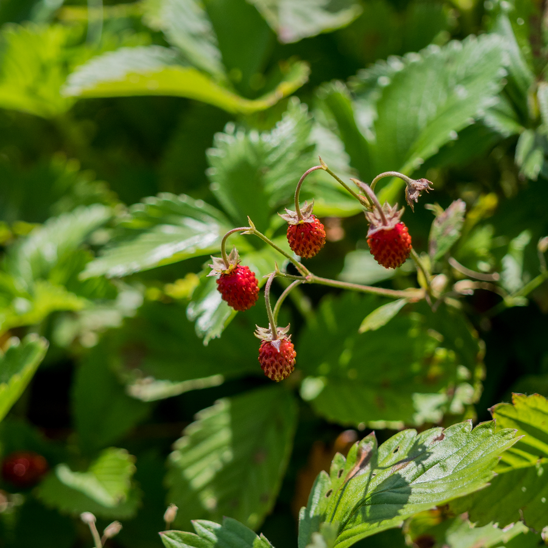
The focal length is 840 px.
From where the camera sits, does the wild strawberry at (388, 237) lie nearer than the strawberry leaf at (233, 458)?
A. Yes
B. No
A
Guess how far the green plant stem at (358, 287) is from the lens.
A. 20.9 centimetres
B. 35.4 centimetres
A
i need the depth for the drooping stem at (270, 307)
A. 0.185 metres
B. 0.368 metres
A
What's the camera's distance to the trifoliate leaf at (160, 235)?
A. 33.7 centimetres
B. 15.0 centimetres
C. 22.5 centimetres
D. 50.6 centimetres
C
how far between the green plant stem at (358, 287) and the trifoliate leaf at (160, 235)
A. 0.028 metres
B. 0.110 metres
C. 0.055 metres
C
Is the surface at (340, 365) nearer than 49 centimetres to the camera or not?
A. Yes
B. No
A
